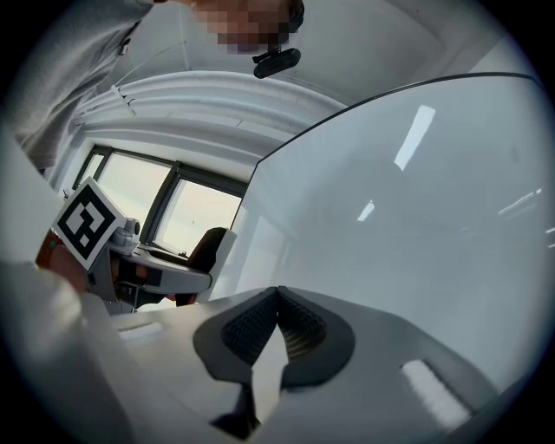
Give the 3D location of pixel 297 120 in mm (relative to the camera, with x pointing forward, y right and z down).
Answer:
(736, 123, -647)

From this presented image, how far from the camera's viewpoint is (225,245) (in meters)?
0.179

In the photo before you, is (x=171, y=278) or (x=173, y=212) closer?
(x=171, y=278)

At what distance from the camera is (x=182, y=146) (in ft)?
3.160

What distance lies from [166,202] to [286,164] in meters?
1.331

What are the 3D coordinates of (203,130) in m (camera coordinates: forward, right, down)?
(0.959, -0.678, -0.810)

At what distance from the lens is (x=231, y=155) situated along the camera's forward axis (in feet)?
3.320

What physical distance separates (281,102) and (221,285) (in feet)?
3.403

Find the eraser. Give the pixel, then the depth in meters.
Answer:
[205, 246], 0.163 meters

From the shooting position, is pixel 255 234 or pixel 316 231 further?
pixel 255 234

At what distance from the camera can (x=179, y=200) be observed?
1.140m

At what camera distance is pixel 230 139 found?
1011 millimetres

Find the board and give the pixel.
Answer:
(417, 217)

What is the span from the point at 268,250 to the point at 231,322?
0.295 metres

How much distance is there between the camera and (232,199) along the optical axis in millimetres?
1224

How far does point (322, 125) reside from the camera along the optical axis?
1.296 ft

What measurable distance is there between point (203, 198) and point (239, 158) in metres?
0.535

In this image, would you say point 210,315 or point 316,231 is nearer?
point 210,315

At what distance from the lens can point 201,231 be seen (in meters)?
1.108
